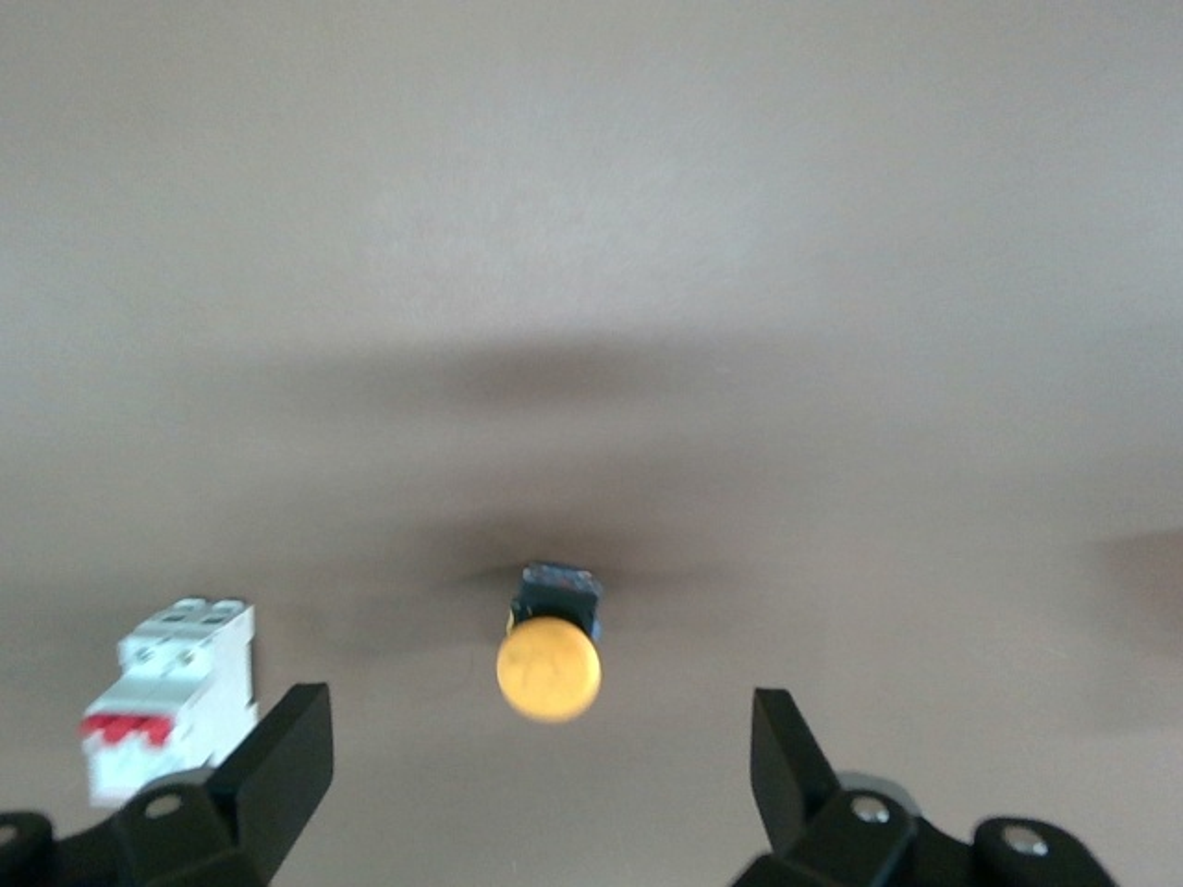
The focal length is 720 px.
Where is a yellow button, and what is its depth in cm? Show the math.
Position in the image: (548, 664)
Endpoints: (548, 618), (548, 721)
Size in the image = 721 - 618 = 103 px
True size ~ 4.0 cm
Depth = focal length * true size / size in the image = 720 * 4.0 / 103 = 28.0 cm
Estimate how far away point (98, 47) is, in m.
0.284
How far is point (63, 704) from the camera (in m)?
0.338
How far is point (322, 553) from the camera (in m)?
0.330
